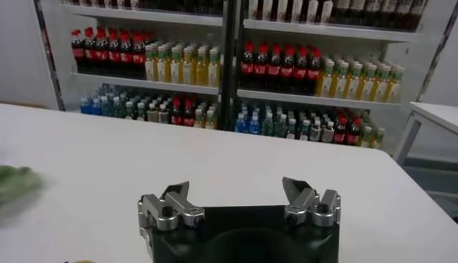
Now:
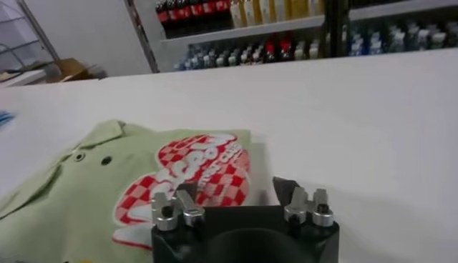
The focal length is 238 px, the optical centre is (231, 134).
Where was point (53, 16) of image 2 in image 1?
out of view
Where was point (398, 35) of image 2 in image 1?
[269, 114]
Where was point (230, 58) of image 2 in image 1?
[139, 104]
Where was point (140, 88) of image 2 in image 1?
[28, 122]
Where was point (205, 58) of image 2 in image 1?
[116, 98]
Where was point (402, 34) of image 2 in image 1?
[271, 114]
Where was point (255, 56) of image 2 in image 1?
[162, 107]
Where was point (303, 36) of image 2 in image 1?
[206, 99]
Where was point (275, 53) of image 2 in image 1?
[180, 108]
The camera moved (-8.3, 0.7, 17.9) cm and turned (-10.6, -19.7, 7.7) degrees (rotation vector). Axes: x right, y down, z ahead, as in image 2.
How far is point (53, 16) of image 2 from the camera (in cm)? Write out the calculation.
In image 1: out of view, so can't triangulate
Estimated depth: about 225.0 cm
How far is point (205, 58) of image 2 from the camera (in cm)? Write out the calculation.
In image 1: (116, 98)
Lens distortion: small
With the camera's turn undone = (116, 98) rotated by (10.6, 19.7, -7.7) degrees = (197, 67)
Parallax in y = 67 - 58 = 9 px, too small to triangulate
Estimated depth: about 134.9 cm
